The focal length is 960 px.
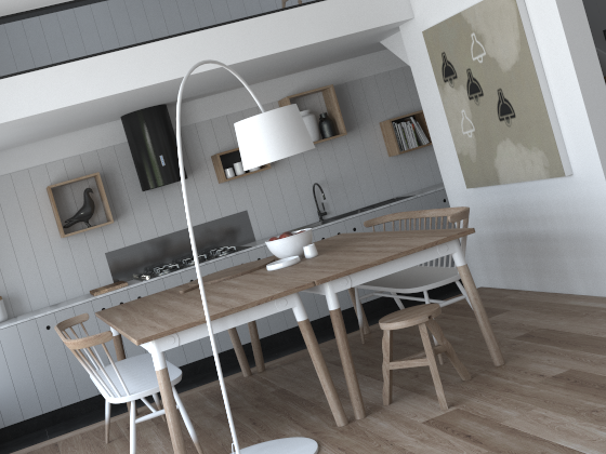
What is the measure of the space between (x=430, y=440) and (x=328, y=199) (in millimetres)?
4907

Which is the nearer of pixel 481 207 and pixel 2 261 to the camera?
pixel 481 207

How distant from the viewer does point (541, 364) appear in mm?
4951

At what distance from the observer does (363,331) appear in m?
6.68

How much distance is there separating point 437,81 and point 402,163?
222 cm

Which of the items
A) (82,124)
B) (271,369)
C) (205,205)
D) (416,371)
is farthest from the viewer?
(205,205)

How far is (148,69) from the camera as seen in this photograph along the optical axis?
663 cm

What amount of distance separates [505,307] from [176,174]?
3.12 meters

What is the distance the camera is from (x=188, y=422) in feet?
16.1

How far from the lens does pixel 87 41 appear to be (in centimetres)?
657

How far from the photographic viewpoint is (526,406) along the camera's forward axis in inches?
172

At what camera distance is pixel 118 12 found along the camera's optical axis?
6.65 meters

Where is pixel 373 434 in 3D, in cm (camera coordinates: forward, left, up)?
(460, -34, -99)

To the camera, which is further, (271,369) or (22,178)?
(22,178)

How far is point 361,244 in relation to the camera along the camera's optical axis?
19.2 ft

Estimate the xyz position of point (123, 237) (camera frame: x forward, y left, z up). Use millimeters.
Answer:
(8438, 1586, -90)

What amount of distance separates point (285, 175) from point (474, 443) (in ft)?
16.7

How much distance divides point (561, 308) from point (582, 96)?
134 cm

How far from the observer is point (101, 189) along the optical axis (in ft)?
26.7

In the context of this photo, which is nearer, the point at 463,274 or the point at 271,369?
the point at 463,274

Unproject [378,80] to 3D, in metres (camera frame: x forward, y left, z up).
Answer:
(9.20, -0.72, 1.41)

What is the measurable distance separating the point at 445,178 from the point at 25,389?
3730mm

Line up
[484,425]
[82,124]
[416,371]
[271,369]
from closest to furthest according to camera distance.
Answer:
[484,425]
[416,371]
[271,369]
[82,124]
